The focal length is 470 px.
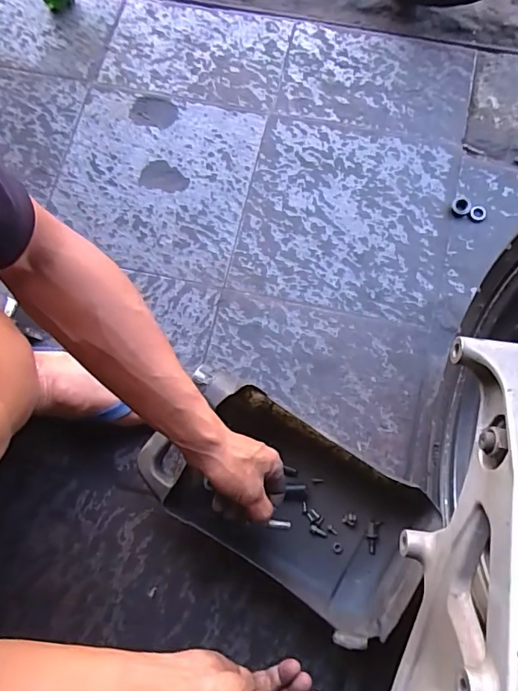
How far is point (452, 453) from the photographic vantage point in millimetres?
543

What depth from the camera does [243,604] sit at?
1.878ft

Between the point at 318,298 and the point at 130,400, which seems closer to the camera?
the point at 130,400

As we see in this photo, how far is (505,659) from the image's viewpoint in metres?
0.283

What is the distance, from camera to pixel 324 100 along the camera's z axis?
736mm

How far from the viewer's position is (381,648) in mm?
545

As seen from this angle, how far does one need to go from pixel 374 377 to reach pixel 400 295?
0.124m

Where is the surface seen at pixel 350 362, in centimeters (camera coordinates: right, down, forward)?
(12.6, 2.5, 63.8)

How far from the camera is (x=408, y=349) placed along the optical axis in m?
0.635

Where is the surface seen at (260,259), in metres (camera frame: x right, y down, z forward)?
(0.004, -0.125, 0.682)

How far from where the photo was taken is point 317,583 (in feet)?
1.840

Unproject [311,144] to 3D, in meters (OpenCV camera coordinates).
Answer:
(0.082, -0.308, 0.717)

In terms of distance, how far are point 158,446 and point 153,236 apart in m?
0.316

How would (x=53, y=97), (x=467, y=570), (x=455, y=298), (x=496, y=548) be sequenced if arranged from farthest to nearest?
1. (x=53, y=97)
2. (x=455, y=298)
3. (x=467, y=570)
4. (x=496, y=548)

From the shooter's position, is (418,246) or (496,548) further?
(418,246)

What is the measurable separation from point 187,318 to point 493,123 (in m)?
0.561

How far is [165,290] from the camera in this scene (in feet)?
2.235

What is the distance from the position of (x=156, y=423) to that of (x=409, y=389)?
0.343m

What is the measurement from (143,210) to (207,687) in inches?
23.47

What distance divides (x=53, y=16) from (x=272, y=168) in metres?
0.472

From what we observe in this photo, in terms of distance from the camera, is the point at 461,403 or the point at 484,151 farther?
the point at 484,151

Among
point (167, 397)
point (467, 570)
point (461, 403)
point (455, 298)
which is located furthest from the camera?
point (455, 298)

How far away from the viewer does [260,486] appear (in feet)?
1.563
